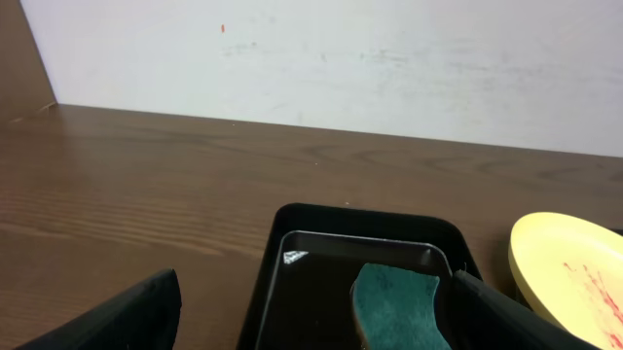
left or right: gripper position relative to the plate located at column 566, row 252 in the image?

left

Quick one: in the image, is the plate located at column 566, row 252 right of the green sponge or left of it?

right

